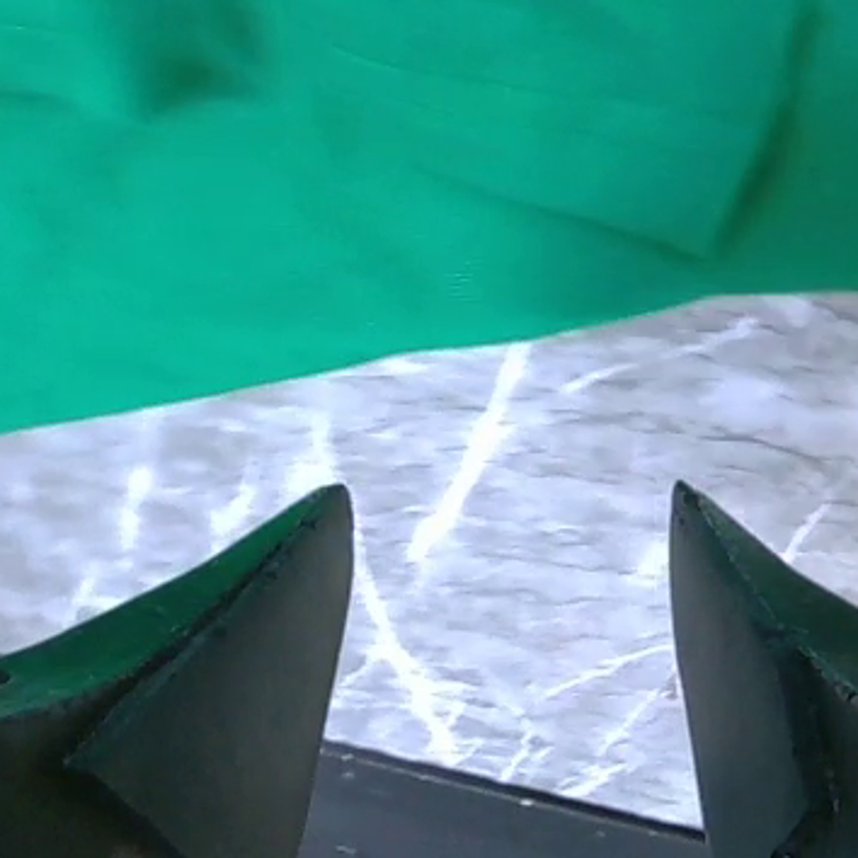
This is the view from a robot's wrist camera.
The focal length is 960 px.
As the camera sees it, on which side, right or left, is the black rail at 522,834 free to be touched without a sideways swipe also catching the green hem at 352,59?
right
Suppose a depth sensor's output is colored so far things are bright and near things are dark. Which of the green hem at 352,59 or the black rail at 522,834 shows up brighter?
the black rail
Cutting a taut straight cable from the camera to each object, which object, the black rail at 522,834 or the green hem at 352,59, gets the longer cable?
the black rail
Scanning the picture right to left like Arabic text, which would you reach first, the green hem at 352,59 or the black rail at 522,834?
the black rail
